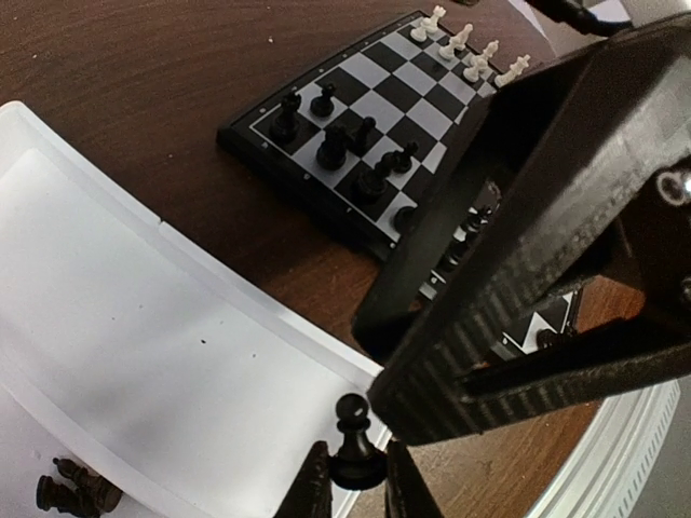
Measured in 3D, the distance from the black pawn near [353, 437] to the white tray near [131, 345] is 13.1 cm.
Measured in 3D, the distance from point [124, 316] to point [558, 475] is 30.7 cm.
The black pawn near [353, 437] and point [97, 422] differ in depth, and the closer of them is the black pawn near [353, 437].
